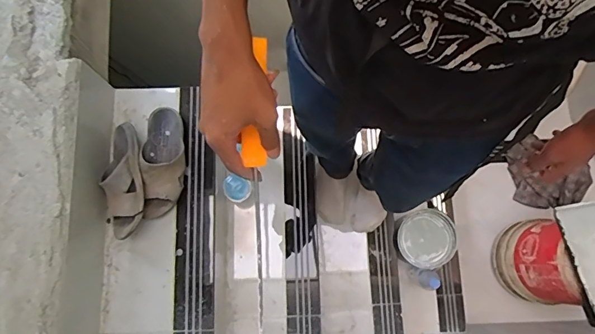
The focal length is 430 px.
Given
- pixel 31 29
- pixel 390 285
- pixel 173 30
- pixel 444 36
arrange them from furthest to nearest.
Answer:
pixel 173 30
pixel 390 285
pixel 31 29
pixel 444 36

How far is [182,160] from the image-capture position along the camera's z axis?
3.454ft

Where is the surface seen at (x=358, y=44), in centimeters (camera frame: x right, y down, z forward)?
(6.5, -13.0, 45.3)

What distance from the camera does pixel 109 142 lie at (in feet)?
3.676

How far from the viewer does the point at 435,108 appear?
48.5 centimetres

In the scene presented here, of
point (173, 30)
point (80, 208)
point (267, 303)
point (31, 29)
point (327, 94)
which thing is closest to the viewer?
point (327, 94)

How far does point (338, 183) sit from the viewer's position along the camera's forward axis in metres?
1.421

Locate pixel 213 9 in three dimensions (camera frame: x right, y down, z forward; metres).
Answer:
(-0.077, -0.144, 0.388)

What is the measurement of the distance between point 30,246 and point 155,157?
13.21 inches

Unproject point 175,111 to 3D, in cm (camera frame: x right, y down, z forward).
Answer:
(-31.4, -14.2, 109.9)

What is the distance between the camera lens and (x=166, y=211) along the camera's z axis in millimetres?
1051

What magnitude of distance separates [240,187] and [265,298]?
1.132 ft

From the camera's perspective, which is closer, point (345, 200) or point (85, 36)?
point (85, 36)

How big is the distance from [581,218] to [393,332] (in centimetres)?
69.0

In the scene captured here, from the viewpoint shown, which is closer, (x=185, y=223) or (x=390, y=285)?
(x=185, y=223)

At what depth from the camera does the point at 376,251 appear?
1.421m

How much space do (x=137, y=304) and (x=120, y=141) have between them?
399mm

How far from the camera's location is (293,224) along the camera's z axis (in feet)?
4.173

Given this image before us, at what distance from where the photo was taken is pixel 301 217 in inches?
50.06

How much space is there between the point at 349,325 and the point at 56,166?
98.3 centimetres

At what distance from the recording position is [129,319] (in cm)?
101.3

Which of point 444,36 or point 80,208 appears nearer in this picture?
point 444,36

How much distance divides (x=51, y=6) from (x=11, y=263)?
57.3 cm
